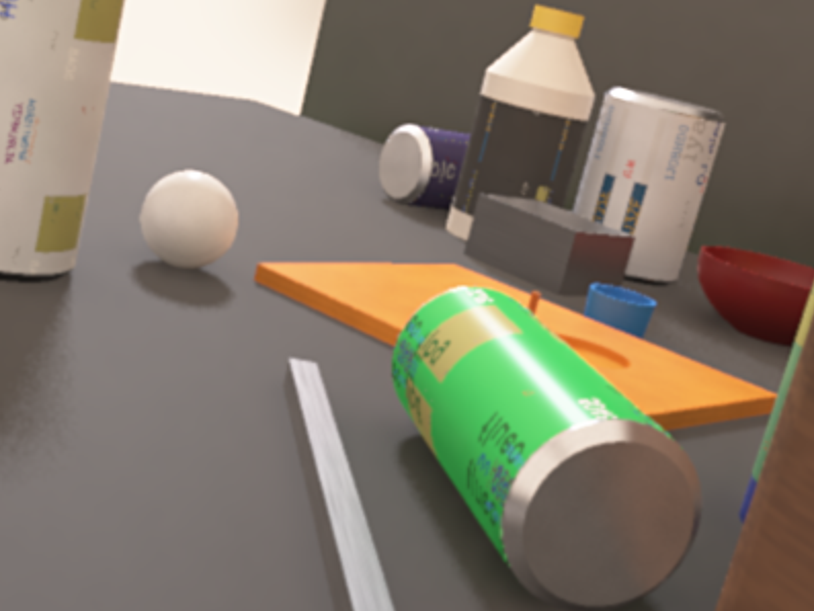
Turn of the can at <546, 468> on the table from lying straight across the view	76 degrees
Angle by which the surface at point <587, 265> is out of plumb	0 degrees
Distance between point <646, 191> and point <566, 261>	113 millimeters
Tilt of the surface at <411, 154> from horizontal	89 degrees
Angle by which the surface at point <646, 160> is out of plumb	0 degrees
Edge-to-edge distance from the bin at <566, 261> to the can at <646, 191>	38 millimeters
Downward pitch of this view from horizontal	13 degrees
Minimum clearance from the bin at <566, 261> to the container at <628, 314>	52 millimeters
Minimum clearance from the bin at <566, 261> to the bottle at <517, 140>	10 millimeters
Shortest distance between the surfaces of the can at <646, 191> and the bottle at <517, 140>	7 millimeters
